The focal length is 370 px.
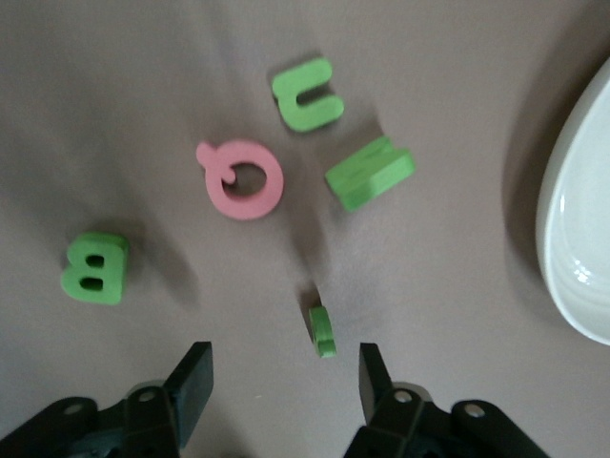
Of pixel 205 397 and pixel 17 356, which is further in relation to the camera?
pixel 17 356

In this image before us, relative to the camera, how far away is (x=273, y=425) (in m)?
0.22

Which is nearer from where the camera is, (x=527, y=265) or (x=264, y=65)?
(x=264, y=65)

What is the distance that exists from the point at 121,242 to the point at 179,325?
52mm

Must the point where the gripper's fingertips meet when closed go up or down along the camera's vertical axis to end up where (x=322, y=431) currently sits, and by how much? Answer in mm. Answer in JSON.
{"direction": "down", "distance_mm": 63}

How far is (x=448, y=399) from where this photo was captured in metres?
0.24

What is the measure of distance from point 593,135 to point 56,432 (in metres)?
0.23

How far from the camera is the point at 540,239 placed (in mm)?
168

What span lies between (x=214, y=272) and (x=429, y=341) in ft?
0.42

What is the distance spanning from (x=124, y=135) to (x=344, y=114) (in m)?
0.09

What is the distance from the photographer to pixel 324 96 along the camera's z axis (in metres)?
0.15

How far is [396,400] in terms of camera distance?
0.11m

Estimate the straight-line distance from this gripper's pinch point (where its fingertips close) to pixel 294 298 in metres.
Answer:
0.04

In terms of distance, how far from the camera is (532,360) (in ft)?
0.77

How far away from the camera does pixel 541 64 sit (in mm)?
157

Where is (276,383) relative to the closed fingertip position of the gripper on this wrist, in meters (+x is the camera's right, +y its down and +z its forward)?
(-0.007, 0.023, 0.045)

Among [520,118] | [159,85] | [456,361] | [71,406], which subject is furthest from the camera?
[456,361]

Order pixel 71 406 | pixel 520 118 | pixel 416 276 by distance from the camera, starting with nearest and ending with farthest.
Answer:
pixel 71 406 < pixel 520 118 < pixel 416 276

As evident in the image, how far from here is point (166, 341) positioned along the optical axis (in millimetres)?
186

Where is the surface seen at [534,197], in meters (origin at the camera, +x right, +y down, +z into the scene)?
(0.114, -0.018, 0.185)

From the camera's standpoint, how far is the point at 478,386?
0.24 m

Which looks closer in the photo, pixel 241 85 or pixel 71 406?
pixel 71 406

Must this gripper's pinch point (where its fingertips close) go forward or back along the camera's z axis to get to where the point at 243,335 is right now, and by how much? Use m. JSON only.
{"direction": "forward", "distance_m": 0.028}

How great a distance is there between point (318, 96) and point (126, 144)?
0.08 m

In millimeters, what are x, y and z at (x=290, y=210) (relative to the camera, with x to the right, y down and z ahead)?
(-8, -10, 167)

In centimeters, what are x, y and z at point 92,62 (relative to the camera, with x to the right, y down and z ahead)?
(-7.8, -6.2, 13.2)

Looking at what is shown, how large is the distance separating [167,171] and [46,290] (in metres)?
0.08
